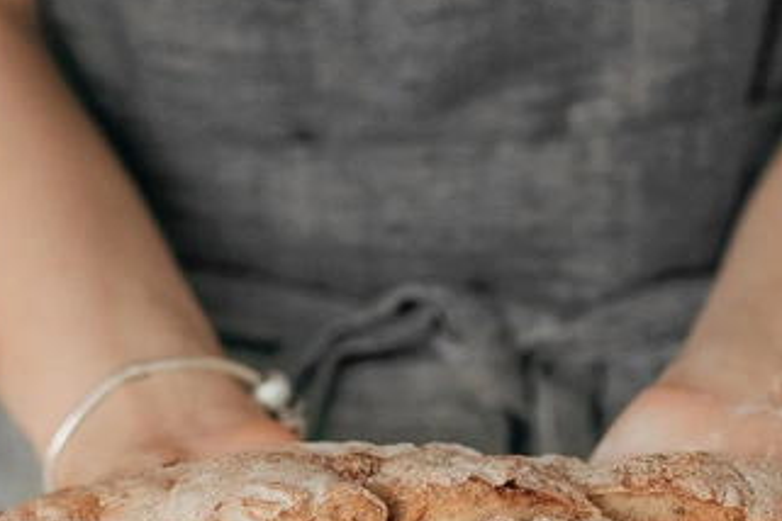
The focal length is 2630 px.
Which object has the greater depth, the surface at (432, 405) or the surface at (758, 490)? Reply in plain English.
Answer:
The more distant is the surface at (432, 405).
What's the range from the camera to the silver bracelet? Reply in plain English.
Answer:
About 76 centimeters from the camera.
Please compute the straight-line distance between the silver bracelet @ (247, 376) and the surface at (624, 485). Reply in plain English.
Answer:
Approximately 14 centimeters.
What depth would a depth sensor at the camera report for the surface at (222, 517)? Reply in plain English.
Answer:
67 centimeters.
